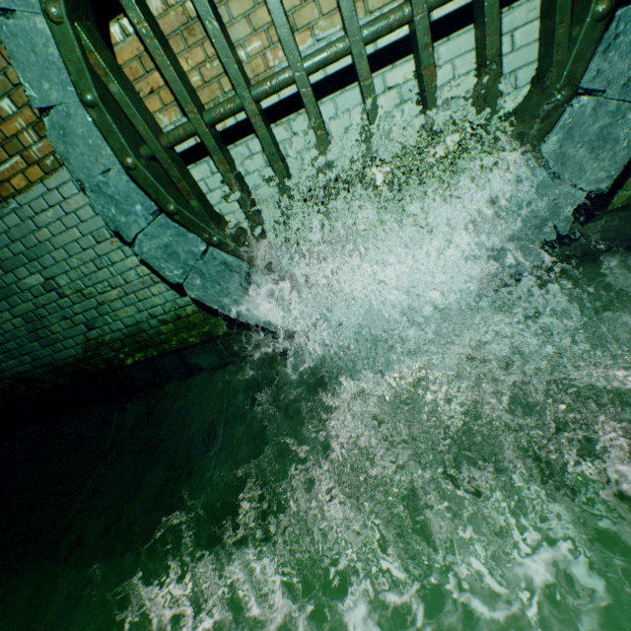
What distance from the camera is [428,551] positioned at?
1.50 meters

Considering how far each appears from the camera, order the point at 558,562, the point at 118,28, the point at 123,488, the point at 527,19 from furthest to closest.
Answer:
the point at 123,488, the point at 118,28, the point at 527,19, the point at 558,562

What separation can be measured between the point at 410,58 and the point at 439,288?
1.37 m

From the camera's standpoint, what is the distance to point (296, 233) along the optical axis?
7.80 feet

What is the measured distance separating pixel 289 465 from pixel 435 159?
6.88ft

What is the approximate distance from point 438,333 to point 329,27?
1983mm

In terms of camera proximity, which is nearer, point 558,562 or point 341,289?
point 558,562

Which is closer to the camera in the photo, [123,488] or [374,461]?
[374,461]

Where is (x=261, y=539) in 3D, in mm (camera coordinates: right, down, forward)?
(-297, 1241, 1746)

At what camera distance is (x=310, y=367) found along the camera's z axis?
8.24 ft

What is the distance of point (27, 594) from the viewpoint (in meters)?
2.17

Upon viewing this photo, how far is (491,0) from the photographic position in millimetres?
1407

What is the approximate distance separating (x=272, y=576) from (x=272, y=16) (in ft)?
9.04

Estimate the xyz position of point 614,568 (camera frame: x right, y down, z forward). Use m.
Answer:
(1.16, 0.98, 1.22)

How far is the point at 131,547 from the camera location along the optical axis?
2.01 meters

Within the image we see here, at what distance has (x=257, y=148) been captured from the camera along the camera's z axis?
6.95 feet

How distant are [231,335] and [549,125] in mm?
2580

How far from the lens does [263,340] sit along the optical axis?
9.06 feet

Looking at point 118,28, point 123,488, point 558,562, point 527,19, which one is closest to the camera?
point 558,562

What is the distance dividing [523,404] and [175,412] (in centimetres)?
265

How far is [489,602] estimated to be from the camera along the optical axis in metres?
1.27

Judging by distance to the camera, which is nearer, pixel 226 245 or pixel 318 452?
pixel 318 452

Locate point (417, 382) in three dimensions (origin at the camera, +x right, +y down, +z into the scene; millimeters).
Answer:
(685, 447, 2119)
